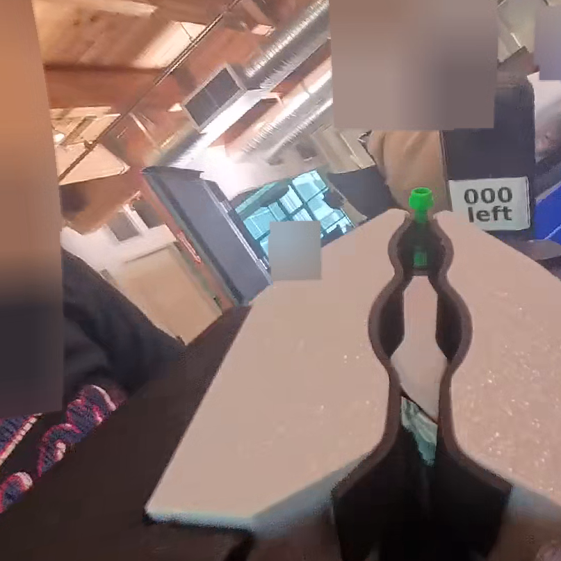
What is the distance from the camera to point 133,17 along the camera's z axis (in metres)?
4.838

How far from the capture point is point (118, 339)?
42.9cm

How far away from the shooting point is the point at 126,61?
543.0cm

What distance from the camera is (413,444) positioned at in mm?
152

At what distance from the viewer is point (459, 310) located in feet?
0.301
